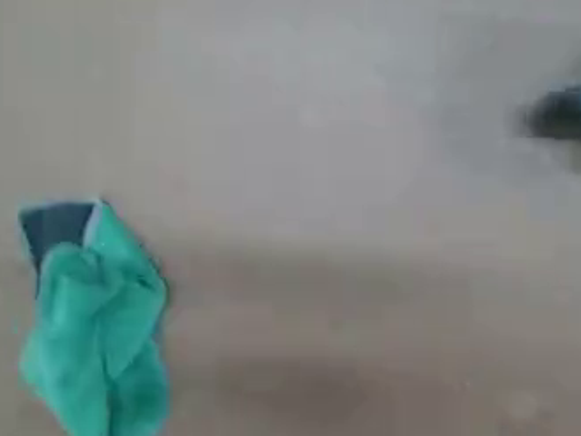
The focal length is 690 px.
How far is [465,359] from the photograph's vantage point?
0.433 m

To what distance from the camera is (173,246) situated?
17.20 inches

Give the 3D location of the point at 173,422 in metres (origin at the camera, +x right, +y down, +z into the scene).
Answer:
(-0.077, 0.136, 0.448)

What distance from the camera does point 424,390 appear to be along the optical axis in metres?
0.436

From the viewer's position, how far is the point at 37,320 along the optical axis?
0.405 m

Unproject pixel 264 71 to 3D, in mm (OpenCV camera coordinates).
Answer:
(-16, -89, 424)

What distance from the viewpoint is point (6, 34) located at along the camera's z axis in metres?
0.431

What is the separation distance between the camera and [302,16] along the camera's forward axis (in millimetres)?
419

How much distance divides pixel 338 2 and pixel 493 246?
0.177 m

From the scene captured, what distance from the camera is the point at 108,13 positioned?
0.426 metres

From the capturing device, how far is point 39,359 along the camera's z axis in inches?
16.04

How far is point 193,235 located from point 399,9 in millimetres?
188

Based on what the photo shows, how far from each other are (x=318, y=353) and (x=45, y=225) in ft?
0.632

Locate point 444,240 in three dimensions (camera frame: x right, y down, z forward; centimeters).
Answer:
(9.6, 1.5, 42.7)

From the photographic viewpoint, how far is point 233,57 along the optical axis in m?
0.424

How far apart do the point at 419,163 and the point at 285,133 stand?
0.085 meters

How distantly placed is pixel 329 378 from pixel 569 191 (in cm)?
19.2

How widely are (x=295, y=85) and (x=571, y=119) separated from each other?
0.169 meters
